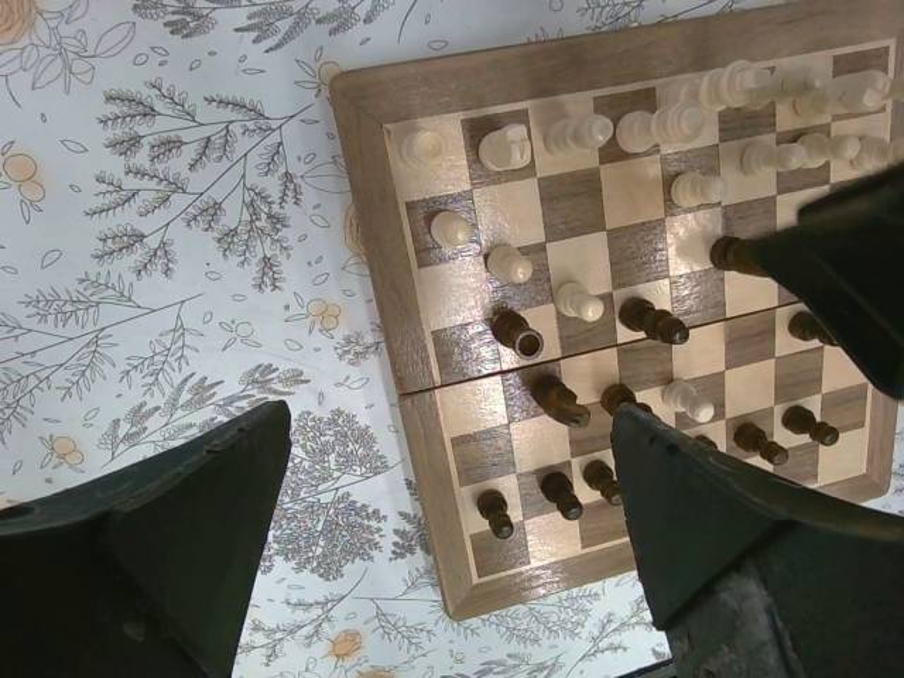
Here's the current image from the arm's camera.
Input: Measured from the dark chessmen at (565, 495), is the pale chessmen at (663, 127) up or down in the camera frame?
Output: Up.
Input: Which way should someone move the pale chessmen at (663, 127) so it appears centred left-to-right in the photo, with the camera unchanged?
Output: Left.
Input: right or left: which way should the dark chessmen at (565, 495) be moved, in this photo, to come into line with the gripper?
Output: Left.
Input: Would the fingertips overshoot the level of the pale chessmen at (663, 127) were the gripper moved 9.5 cm forward along its axis? Reply YES or NO.
Output: NO.
